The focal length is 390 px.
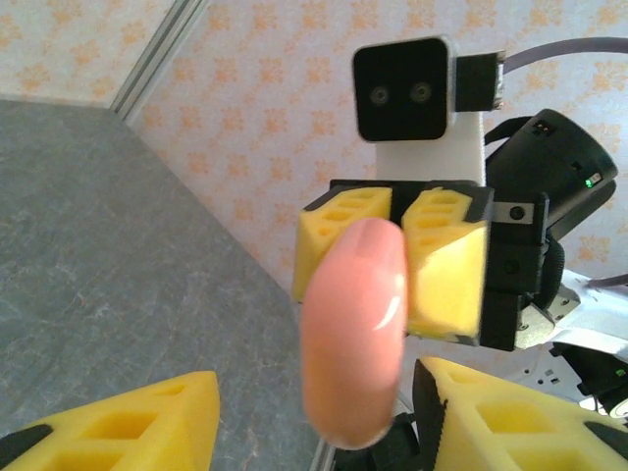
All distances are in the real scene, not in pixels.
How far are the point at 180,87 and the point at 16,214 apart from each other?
0.44m

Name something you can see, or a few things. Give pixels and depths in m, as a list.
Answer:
- pink case [353,324]: 0.078 m

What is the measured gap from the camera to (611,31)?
0.58 meters

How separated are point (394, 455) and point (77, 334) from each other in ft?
1.29

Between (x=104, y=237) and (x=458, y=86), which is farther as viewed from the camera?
(x=104, y=237)

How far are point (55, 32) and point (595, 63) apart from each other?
2.749 feet

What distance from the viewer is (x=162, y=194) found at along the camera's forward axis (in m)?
0.71

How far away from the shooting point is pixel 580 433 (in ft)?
0.20

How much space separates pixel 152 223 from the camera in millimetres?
637

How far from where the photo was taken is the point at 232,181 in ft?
2.66

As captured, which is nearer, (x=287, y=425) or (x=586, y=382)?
(x=586, y=382)

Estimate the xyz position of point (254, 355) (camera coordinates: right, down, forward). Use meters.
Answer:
(-0.084, 0.183, 0.593)

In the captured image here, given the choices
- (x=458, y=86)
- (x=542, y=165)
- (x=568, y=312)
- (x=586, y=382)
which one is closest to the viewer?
(x=458, y=86)

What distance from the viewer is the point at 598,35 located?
584mm

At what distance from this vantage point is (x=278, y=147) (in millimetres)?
767

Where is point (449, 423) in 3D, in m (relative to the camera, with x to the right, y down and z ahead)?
(0.025, 0.034, 0.069)

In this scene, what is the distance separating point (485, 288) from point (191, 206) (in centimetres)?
66.9

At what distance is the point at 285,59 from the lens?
72.1cm
